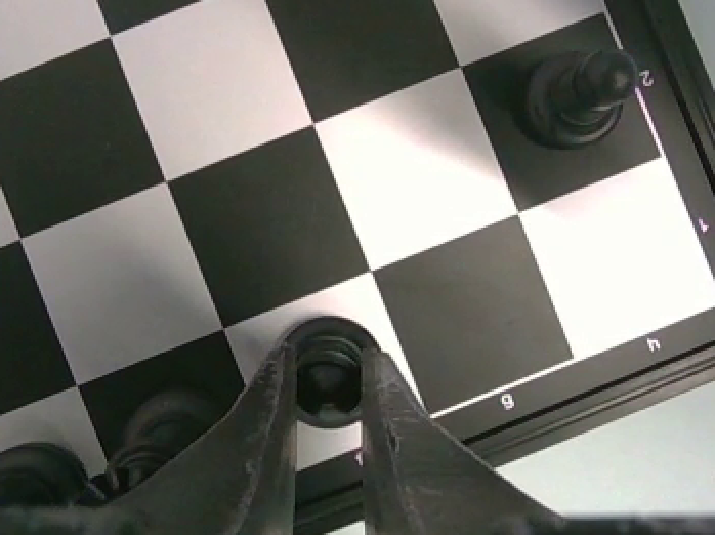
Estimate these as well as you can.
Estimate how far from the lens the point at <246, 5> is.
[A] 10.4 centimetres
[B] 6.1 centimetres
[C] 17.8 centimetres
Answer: C
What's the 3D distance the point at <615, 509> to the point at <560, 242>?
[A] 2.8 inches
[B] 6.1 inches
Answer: A
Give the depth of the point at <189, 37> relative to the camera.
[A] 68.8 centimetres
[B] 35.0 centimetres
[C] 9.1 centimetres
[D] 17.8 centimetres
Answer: D
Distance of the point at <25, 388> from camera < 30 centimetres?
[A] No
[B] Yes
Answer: B
